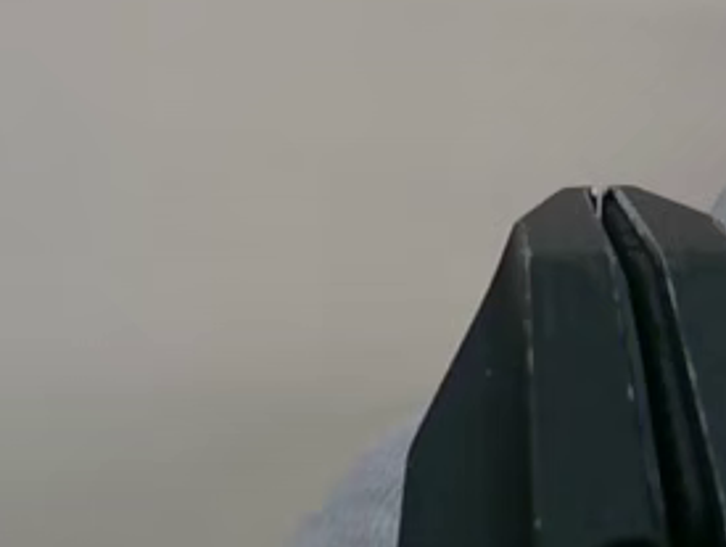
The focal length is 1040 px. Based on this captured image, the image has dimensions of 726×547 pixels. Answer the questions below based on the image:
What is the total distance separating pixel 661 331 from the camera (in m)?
0.069

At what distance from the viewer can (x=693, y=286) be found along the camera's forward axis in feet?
0.233

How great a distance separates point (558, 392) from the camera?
0.065 metres

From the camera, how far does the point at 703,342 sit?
0.220 feet

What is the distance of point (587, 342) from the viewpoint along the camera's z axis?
6.8 centimetres

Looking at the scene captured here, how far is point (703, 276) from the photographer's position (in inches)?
2.84

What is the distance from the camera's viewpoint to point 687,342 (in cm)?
6.7
